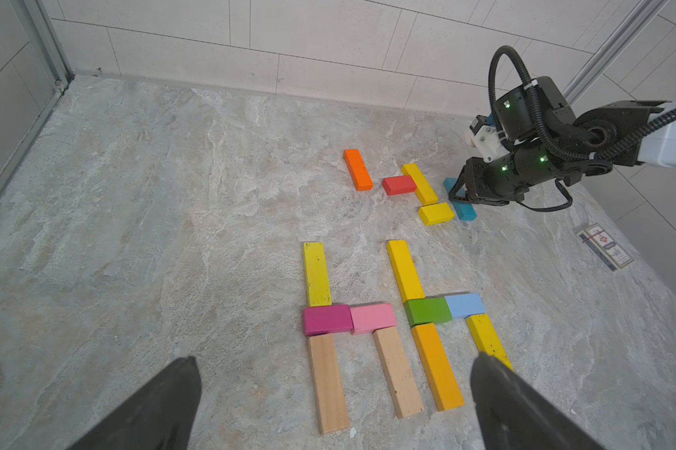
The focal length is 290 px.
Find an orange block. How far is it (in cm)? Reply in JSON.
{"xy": [362, 181], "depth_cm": 51.4}
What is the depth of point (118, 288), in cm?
33.1
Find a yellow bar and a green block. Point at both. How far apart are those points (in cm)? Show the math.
Yellow bar: at (312, 248), depth ≈ 41.4 cm
Green block: at (426, 310), depth ≈ 39.8 cm
Difference in the image plane ≈ 17.4 cm
Depth difference = 41.4 - 39.8 = 1.6 cm
Straight-line distance = √(difference in the image plane² + depth difference²) = √(17.4² + 1.6²) = 17.5 cm
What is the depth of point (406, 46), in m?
0.62
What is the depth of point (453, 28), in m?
0.61
